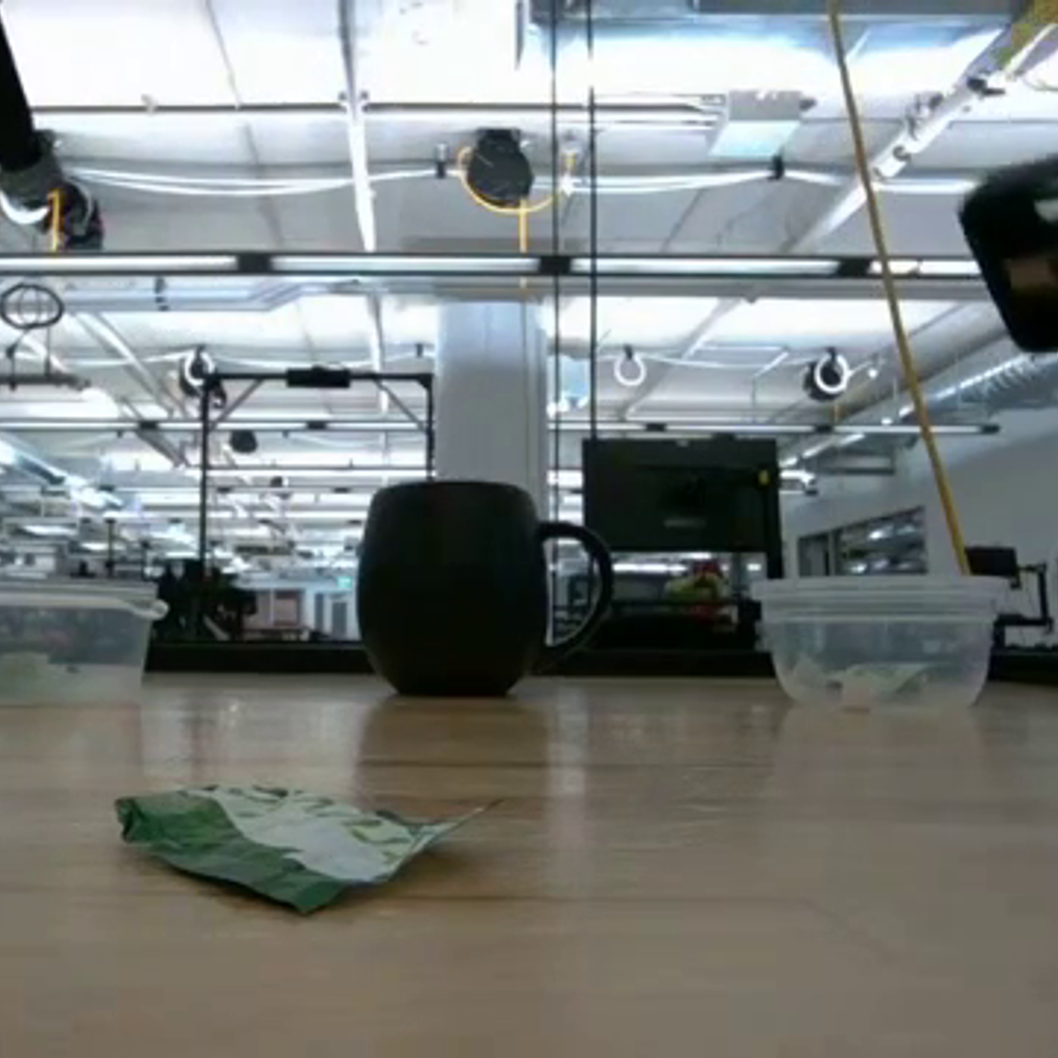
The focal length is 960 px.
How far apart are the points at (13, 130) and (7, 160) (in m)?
0.008
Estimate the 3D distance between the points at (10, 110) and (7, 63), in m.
0.011
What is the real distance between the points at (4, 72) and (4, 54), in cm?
0.4
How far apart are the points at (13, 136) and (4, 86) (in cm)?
3.3
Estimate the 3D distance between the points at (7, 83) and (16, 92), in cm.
0.3
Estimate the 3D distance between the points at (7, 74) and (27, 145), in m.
0.034
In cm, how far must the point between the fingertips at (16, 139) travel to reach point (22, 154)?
1.3
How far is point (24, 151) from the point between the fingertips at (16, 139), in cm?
1.3
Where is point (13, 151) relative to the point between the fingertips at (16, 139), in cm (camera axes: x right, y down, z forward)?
-0.6, -0.2, 1.2
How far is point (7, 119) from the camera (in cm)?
24.0
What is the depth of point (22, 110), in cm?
24.0
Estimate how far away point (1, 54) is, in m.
0.235
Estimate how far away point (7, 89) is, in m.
0.238
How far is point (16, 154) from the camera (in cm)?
26.9
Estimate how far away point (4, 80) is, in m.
0.237
